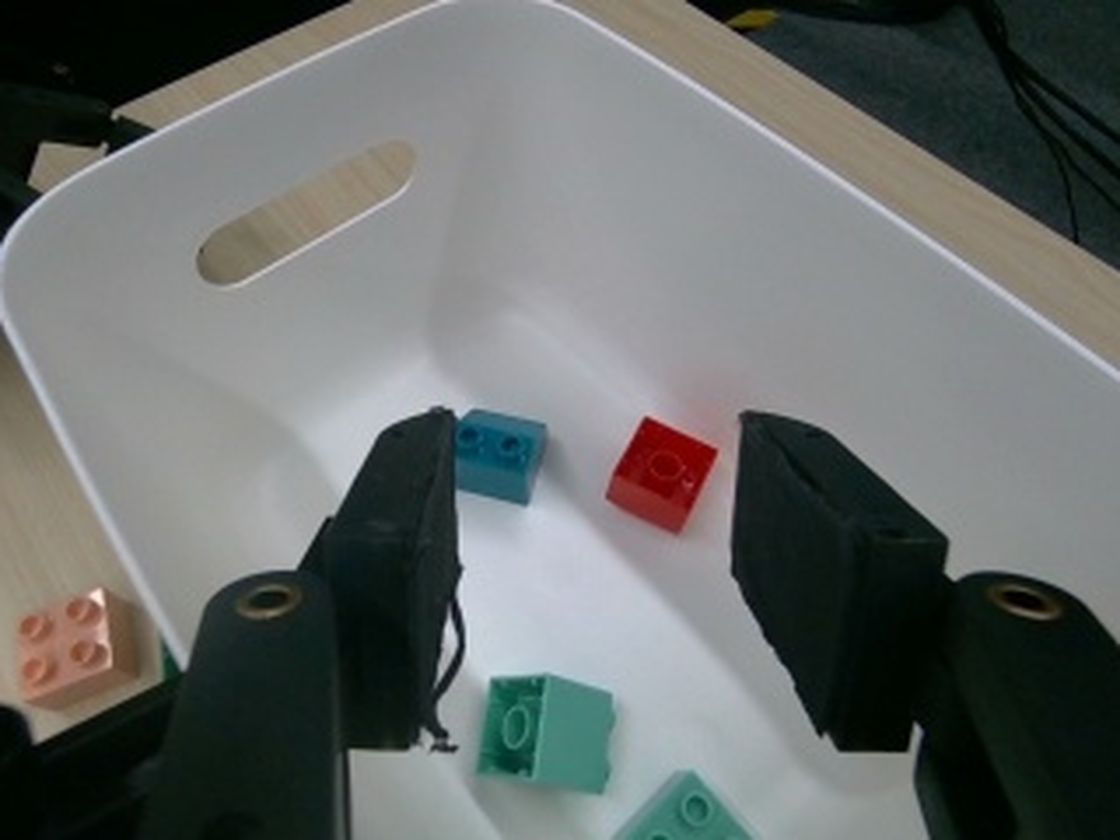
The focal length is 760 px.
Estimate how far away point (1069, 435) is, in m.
0.18
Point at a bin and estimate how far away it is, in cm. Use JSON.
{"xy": [579, 194], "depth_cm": 27.7}
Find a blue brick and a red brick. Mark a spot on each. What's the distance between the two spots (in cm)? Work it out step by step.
Blue brick: at (502, 453), depth ≈ 28.1 cm
Red brick: at (663, 474), depth ≈ 29.4 cm
Gap in the image plane ≈ 6.2 cm
Depth gap = 29.4 − 28.1 = 1.3 cm
Distance = √(gap in the image plane² + depth gap²) = √(6.2² + 1.3²) = 6.3 cm
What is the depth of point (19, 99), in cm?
30.4
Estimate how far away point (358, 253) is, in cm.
28.1
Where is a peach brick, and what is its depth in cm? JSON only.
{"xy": [82, 645], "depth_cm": 26.2}
